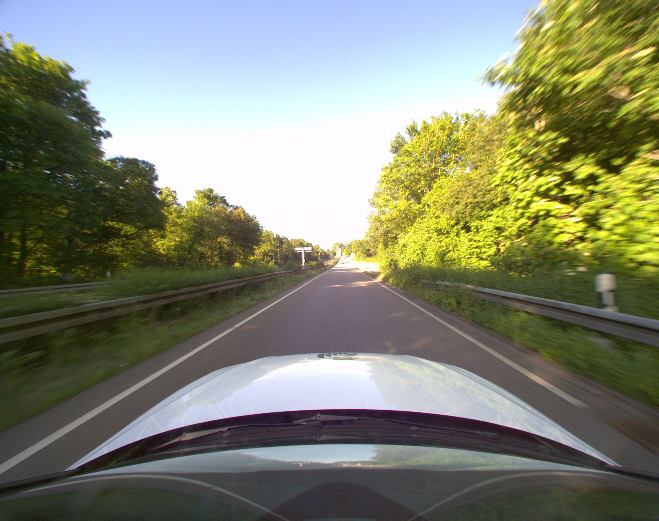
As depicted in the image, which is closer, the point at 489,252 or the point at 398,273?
the point at 489,252

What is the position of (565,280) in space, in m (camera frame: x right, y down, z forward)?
(4.30, 0.40, 4.58)

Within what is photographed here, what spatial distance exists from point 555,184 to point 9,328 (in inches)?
415

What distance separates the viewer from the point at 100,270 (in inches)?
642

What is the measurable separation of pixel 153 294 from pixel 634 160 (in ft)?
33.0

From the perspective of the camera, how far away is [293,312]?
7.65 m

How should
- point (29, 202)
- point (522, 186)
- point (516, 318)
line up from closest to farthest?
point (516, 318)
point (522, 186)
point (29, 202)

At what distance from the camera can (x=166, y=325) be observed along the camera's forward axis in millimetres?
5631

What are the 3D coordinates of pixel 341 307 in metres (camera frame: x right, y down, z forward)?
(0.25, 1.59, 8.13)

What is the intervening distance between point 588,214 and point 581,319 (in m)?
3.75

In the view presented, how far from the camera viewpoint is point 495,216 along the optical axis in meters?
9.49

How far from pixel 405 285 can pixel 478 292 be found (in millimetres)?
6294

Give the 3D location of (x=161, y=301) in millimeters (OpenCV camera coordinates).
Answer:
(-3935, 959, 5608)

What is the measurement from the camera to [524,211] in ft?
23.0

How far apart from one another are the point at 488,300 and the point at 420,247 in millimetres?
10695

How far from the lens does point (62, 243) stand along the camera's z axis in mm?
15594

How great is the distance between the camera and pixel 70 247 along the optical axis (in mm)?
16139

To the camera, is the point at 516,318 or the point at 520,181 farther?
the point at 520,181

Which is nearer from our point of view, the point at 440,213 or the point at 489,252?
the point at 489,252

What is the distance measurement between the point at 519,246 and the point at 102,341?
10734 millimetres

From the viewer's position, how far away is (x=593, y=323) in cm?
350

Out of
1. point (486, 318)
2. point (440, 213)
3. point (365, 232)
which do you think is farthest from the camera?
point (365, 232)

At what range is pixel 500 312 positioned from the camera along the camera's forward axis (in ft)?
17.8
